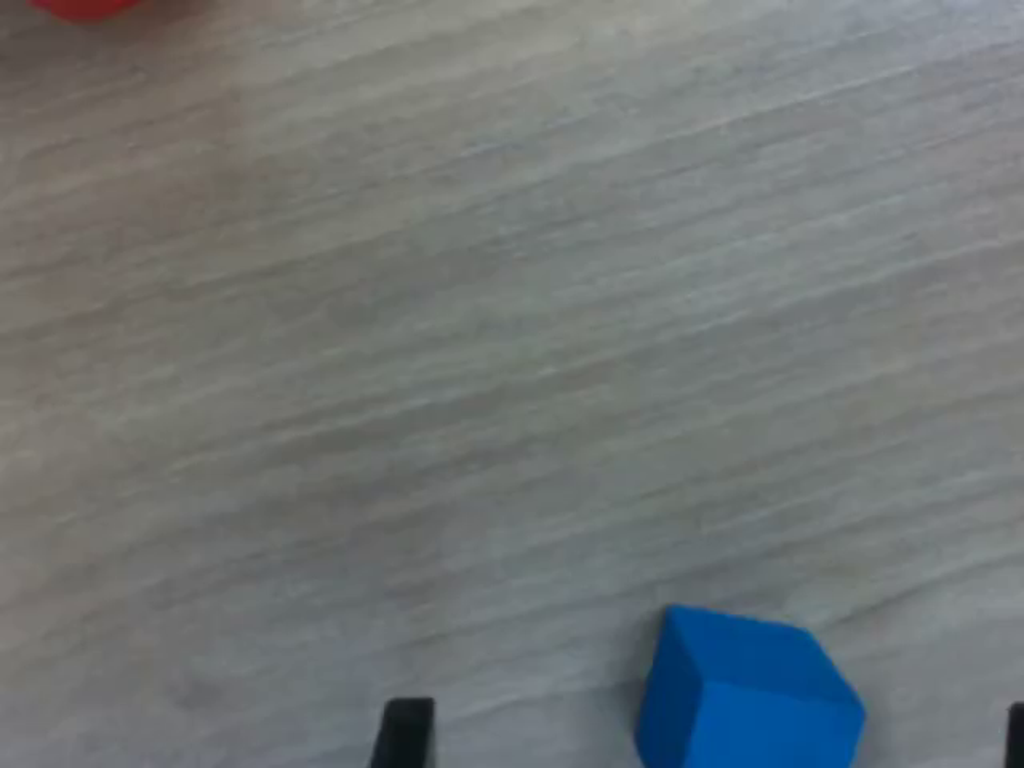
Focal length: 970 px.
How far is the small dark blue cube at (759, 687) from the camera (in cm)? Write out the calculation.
Real span ≈ 3.3 cm
Endpoints: (647, 687), (850, 687)
Apparent span = 850 − 647 = 203 px
Distance = focal length × real span / apparent span = 970 × 3.3 / 203 = 15.8 cm
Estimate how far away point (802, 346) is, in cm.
15.8
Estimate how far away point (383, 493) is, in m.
0.159
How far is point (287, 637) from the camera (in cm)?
16.4
